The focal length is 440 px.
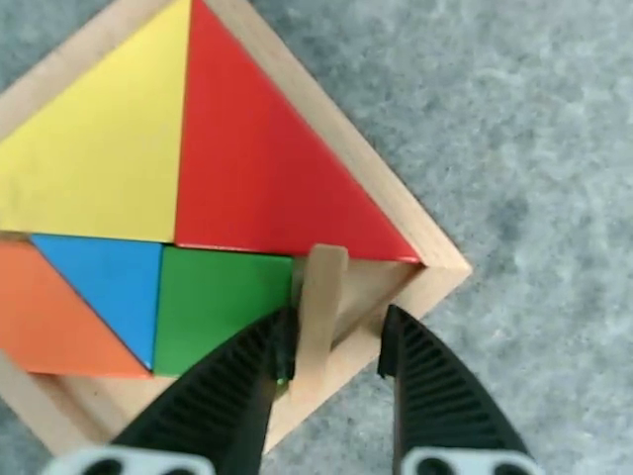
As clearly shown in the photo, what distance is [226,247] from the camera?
0.121 meters

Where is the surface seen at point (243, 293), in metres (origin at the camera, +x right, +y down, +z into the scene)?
(-0.023, 0.015, 0.121)

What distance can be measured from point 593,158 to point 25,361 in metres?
0.173

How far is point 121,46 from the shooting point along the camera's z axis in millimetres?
119

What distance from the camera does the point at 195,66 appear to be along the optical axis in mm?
120

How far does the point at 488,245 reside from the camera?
0.446 ft

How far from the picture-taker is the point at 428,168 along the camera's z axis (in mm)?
135

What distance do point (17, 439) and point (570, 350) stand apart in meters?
0.166

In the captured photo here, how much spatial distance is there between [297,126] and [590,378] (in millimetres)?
117

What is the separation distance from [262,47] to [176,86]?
2.6cm

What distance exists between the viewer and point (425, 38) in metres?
0.134

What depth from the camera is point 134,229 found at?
119 mm

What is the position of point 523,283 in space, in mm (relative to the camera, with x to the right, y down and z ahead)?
(60, 14, 136)

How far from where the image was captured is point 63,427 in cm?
12.1

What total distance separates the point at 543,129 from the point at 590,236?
3.6 centimetres

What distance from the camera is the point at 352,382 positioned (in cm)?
13.4

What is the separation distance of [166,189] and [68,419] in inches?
2.69

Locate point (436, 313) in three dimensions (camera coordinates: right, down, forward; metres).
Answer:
(0.033, 0.023, 0.135)
